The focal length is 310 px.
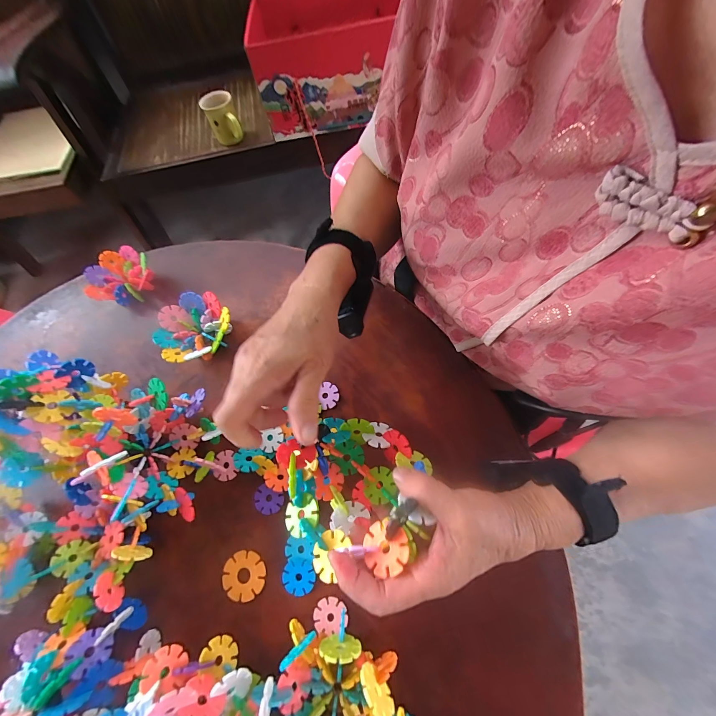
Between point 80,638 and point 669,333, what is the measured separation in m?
0.479

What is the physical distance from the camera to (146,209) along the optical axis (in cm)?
90.2

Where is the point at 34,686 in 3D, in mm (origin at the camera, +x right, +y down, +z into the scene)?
(-248, 253, 239)

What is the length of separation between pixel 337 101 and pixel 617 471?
2.781 feet

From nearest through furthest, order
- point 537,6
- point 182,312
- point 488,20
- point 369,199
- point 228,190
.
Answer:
point 537,6, point 488,20, point 369,199, point 182,312, point 228,190

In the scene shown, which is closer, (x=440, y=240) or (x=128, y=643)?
(x=440, y=240)

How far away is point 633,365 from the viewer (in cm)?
17.8

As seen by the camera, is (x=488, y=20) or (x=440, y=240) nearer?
(x=488, y=20)

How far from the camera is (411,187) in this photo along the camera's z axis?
0.791 ft

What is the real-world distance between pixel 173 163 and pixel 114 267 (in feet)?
1.750

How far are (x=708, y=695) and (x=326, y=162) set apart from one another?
4.782ft

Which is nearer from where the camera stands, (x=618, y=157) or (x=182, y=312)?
(x=618, y=157)

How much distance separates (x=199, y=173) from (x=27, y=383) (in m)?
0.736

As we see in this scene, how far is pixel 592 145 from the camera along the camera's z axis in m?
0.142

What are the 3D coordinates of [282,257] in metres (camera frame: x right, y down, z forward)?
(-0.105, -0.141, 0.433)

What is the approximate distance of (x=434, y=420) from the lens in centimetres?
33.9

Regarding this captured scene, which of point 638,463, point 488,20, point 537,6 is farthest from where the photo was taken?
point 638,463

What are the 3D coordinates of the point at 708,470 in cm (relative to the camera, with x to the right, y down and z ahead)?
(24.2, 7.8, 21.4)

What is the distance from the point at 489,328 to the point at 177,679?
36.2 centimetres

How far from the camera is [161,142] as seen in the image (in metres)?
0.876

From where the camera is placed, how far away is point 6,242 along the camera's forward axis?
100.9cm

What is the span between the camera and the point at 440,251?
242 millimetres

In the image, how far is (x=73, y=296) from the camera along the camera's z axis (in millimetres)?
445
